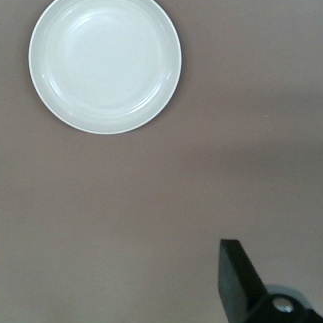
The distance separating the beige plate at 106,58 from the fingertips is 0.38 m.
